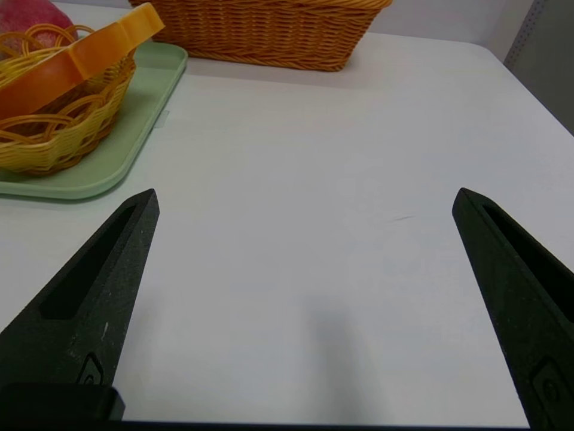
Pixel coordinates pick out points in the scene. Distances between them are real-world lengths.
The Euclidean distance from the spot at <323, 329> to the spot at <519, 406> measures 10 centimetres.
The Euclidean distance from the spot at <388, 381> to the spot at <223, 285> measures 10 centimetres.
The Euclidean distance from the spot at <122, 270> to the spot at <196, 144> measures 24 centimetres.
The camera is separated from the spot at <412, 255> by 25 centimetres.
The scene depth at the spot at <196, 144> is 32 centimetres.
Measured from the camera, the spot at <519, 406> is 19 centimetres away.
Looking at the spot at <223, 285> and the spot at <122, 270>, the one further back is the spot at <223, 285>.
